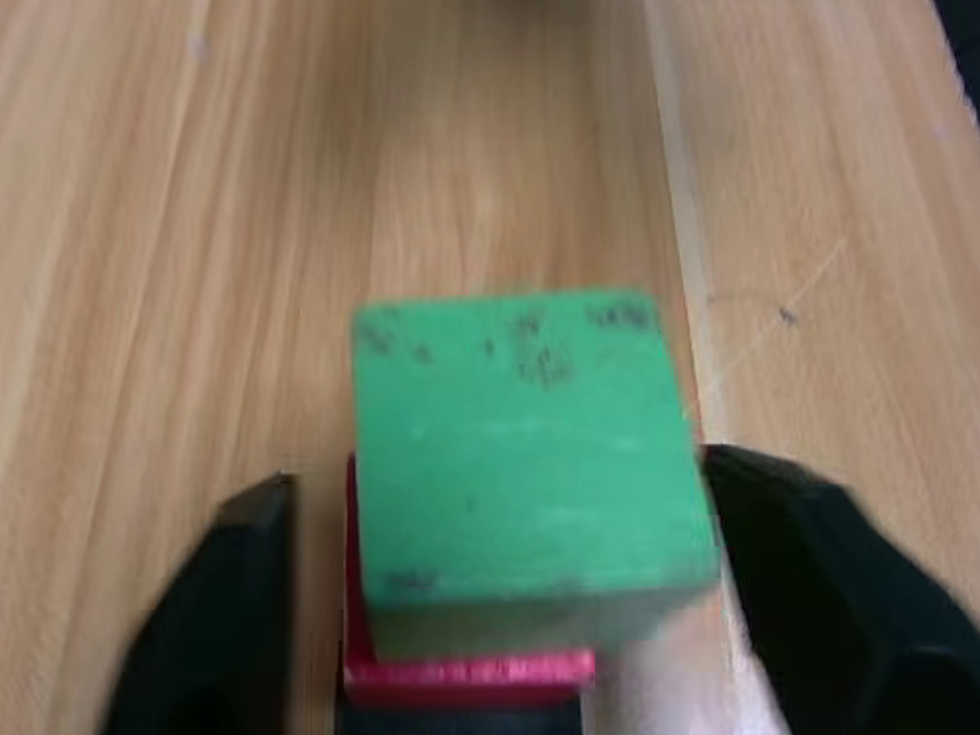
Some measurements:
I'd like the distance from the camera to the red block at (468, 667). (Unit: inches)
4.7

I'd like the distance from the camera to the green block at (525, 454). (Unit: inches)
4.2

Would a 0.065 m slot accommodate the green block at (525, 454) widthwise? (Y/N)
Y

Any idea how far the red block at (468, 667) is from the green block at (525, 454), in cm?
3.7

